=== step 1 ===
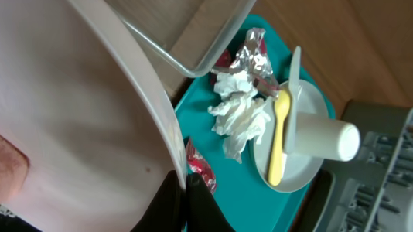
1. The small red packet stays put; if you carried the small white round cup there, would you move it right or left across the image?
left
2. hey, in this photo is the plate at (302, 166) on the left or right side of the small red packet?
right
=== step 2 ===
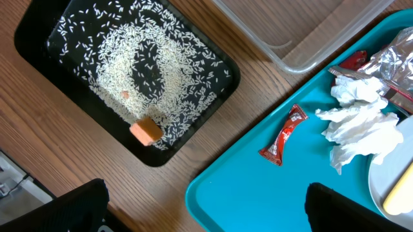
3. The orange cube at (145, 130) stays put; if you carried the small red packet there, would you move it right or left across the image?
left
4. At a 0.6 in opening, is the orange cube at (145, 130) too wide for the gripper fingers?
yes
